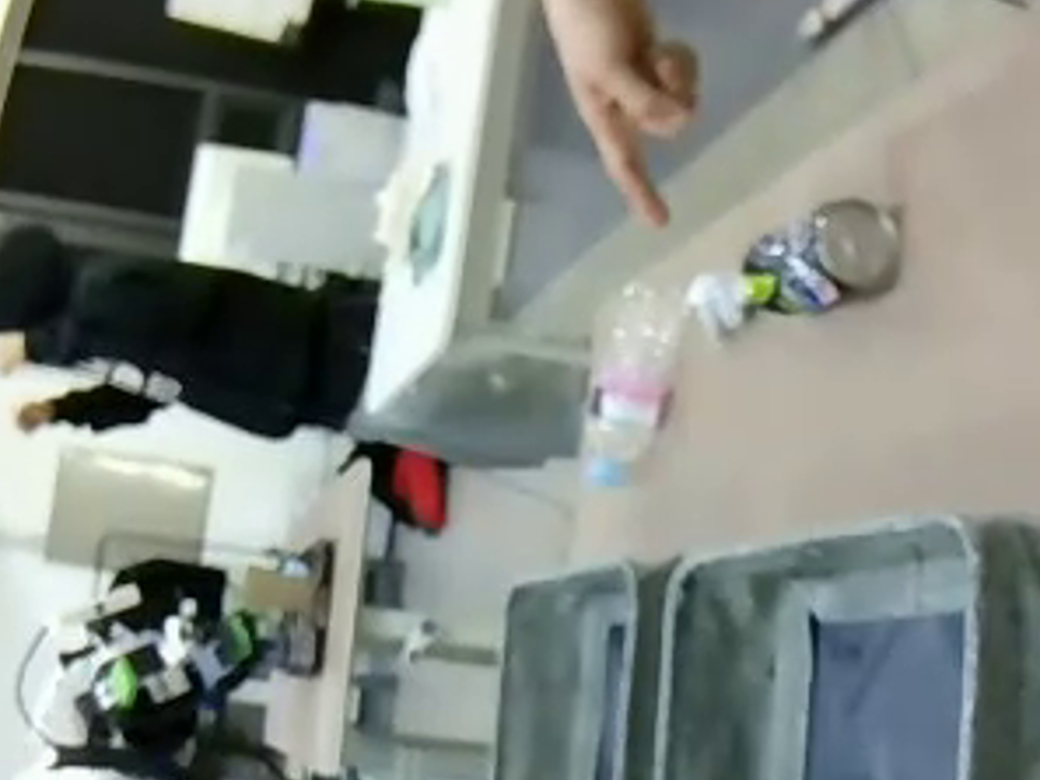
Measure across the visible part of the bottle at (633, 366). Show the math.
Real size ≈ 16.7 cm
Opposite edges: (610, 484), (650, 285)
Size in the image = √((650 − 610)² + (484 − 285)²) = 203 px
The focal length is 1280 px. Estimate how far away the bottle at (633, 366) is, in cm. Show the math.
Distance from the camera = focal length × real size ÷ size in the image = 1280 × 16.7 ÷ 203 = 105.3 cm
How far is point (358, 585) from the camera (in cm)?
230.9
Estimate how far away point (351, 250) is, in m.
5.101
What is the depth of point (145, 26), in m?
5.976
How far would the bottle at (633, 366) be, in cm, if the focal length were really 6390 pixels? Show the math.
Distance from the camera = focal length × real size ÷ size in the image = 6390 × 16.7 ÷ 203 = 525.7 cm
